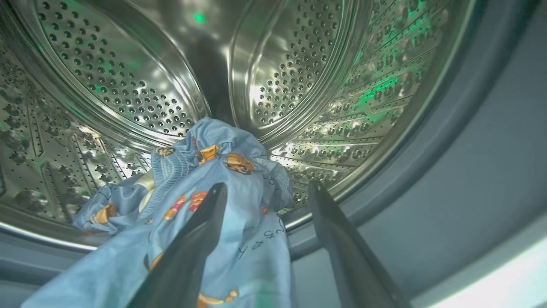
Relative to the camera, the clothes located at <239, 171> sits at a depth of 17.6 centimetres.
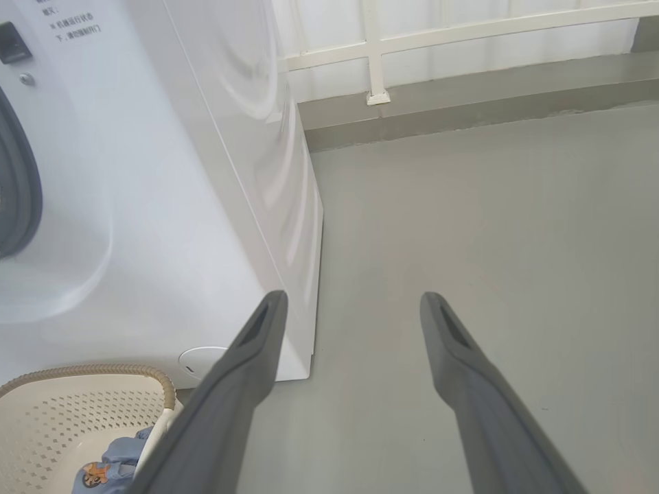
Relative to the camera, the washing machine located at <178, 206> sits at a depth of 28.4 centimetres.
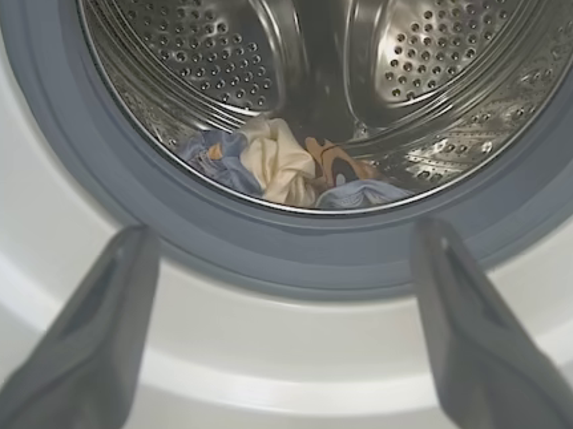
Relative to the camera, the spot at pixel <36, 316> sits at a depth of 37.9 centimetres.
